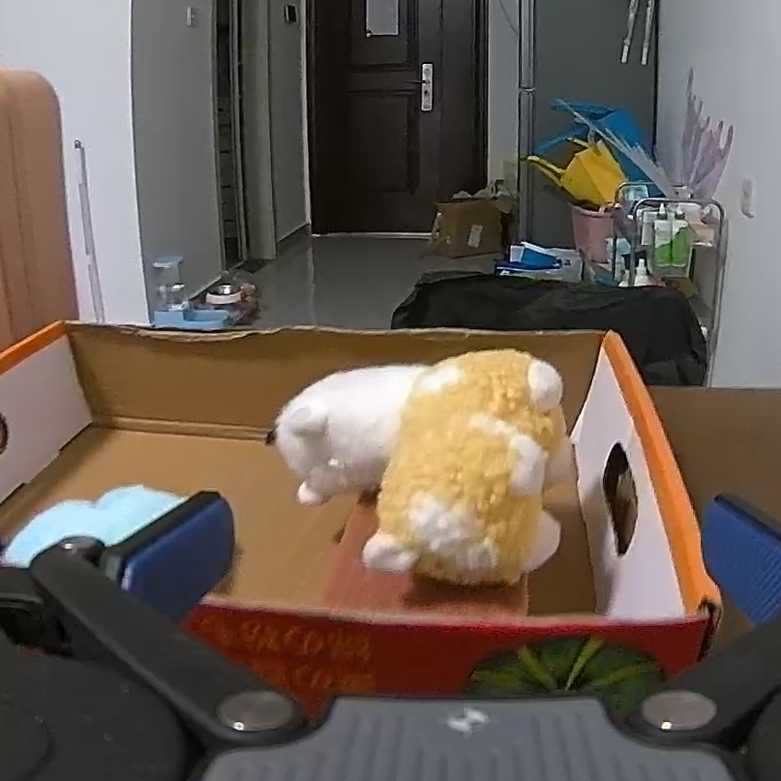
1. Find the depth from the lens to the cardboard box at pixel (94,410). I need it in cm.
around 40.4 cm
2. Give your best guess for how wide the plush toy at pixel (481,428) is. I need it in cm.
around 5.3 cm
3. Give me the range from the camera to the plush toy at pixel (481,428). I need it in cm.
around 23.1 cm
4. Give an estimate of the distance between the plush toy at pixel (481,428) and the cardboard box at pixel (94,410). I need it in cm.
around 29.5 cm
